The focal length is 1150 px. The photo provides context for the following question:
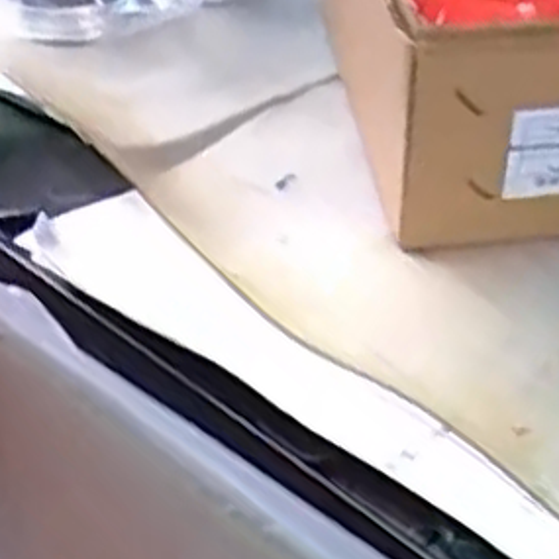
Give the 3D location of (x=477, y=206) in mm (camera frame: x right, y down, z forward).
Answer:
(78, -29, 448)

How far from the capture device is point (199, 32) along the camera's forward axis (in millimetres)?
594

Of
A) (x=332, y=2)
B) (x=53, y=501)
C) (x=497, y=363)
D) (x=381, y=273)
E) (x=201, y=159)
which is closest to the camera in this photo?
(x=53, y=501)

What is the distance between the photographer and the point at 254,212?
1.593 feet

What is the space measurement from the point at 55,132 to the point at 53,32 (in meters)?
0.108

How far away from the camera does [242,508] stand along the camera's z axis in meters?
0.199

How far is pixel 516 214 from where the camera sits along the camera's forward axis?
0.455m

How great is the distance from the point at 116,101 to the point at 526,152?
0.687 ft

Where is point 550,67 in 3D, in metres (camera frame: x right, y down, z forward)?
(0.097, -0.076, 0.408)

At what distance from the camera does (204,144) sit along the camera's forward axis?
531 millimetres

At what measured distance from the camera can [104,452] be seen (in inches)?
8.79

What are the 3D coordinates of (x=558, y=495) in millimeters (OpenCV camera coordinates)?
(86, 67, 346)

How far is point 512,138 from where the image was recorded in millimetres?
428

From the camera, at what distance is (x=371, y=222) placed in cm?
48.1

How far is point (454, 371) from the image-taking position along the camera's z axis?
0.398 metres

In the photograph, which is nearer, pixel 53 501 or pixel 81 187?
pixel 53 501

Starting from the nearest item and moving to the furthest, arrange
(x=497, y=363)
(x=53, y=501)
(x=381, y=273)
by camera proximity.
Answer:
(x=53, y=501) < (x=497, y=363) < (x=381, y=273)

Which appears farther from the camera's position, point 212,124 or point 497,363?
point 212,124

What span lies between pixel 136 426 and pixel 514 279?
25.9 cm

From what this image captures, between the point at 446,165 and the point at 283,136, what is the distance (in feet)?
0.369

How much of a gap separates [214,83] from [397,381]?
0.231 metres

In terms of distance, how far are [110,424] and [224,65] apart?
38.2 centimetres

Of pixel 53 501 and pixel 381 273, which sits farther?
pixel 381 273
